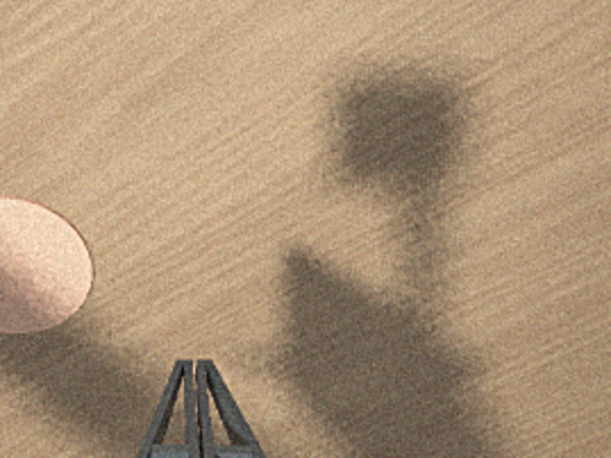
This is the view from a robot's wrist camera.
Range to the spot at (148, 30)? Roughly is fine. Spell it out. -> three hundred fifty-three millimetres
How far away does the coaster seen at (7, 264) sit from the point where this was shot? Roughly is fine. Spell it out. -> four hundred five millimetres
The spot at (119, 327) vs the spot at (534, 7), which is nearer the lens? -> the spot at (534, 7)
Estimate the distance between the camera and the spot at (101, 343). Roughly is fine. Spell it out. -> four hundred fifty-four millimetres
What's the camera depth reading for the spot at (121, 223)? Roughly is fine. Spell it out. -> four hundred nine millimetres
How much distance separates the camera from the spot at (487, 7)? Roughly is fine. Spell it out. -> three hundred eighty-two millimetres
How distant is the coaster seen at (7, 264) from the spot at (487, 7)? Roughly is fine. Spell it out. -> two hundred eighty-nine millimetres
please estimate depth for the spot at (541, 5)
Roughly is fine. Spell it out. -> three hundred eighty-six millimetres
